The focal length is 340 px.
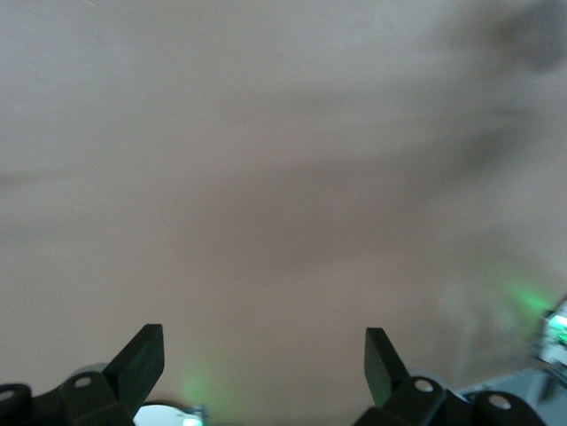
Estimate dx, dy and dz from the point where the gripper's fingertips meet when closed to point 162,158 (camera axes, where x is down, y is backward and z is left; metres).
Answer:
(-0.142, -0.306, 0.160)

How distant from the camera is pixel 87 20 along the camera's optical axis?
391 mm

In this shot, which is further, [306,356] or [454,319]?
[454,319]

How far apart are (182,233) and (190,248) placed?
0.029 m

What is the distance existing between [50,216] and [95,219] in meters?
0.055

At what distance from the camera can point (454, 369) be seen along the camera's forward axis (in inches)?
33.38

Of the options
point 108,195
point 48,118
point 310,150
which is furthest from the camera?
point 310,150

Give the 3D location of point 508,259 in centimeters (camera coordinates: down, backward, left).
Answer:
(9.4, -74.9, -48.8)

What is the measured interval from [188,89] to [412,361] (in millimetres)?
738

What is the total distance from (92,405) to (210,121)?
0.419 metres

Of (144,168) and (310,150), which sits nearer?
(144,168)

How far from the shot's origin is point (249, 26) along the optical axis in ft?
1.438

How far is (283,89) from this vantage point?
48.0cm

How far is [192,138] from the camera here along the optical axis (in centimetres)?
47.1

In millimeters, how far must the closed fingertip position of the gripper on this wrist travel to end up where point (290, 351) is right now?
544

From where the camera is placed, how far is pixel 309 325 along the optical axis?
2.160 feet

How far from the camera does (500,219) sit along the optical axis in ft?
2.284

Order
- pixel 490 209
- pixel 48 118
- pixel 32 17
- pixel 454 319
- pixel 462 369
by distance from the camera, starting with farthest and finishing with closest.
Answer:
pixel 462 369, pixel 454 319, pixel 490 209, pixel 48 118, pixel 32 17

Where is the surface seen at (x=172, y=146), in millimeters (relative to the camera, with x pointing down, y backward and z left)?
(-96, -469, 156)

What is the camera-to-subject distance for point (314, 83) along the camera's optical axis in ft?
1.604

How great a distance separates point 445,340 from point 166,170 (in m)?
0.714

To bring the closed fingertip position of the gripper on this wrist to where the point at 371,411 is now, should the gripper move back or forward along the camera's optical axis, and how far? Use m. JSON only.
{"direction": "back", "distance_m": 0.076}

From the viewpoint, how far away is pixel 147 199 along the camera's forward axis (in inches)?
19.10

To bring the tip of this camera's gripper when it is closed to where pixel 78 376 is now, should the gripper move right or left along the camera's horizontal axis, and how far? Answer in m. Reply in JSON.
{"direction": "left", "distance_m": 0.056}

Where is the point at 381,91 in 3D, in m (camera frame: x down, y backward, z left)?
(-0.190, -0.522, -0.145)

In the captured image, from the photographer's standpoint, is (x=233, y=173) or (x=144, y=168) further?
(x=233, y=173)

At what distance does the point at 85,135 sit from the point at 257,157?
8.89 inches
